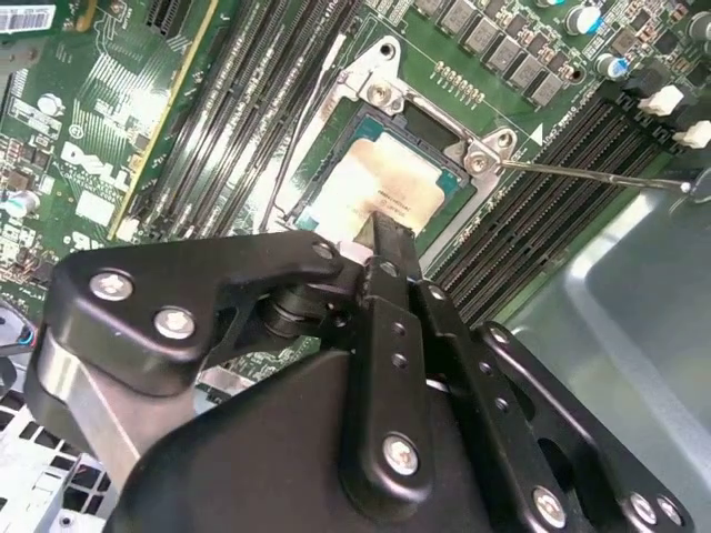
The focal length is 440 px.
**what depth is point (678, 114) at
Options: 8.5cm | 15.2cm**
15.2cm

**What's the range from the camera to the socket @ (428, 111)?
Options: 9.3cm | 5.3cm | 16.3cm**
16.3cm

**What is the distance between the camera and the cpu @ (390, 183)?
Options: 17.2cm | 10.1cm | 29.2cm**
17.2cm

